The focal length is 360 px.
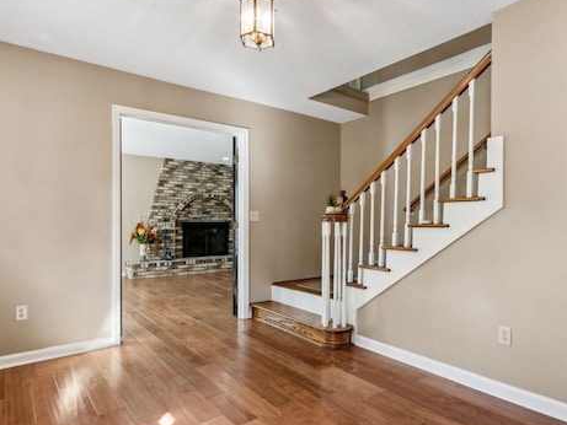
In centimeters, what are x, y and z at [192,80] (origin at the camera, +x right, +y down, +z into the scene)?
(-85, -125, 359)

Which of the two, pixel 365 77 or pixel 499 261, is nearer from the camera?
pixel 499 261

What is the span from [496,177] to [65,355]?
11.7 ft

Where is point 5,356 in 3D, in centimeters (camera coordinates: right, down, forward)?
(-209, 110, 289)

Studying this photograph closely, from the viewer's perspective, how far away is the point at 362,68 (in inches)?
128

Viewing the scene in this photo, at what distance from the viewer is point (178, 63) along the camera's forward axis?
10.5ft

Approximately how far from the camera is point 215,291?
230 inches

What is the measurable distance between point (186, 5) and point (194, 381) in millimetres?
2487

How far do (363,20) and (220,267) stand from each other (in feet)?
21.8

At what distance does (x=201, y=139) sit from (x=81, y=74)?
3.00m

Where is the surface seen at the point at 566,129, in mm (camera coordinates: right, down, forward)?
(1616, -473, 1955)

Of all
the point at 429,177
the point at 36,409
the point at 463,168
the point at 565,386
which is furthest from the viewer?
the point at 429,177

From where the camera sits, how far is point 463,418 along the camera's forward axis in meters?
1.94

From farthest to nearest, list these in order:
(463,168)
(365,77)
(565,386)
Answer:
(365,77) → (463,168) → (565,386)

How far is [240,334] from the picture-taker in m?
3.55

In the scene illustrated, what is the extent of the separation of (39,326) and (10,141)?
1451 millimetres

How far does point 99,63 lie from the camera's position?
328 centimetres

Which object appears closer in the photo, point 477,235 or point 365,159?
point 477,235

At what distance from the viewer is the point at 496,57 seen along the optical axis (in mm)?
2317

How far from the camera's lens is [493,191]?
7.32ft

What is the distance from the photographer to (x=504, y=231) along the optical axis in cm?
219

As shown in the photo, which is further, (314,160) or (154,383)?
(314,160)

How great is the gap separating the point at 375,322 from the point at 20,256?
2877 millimetres
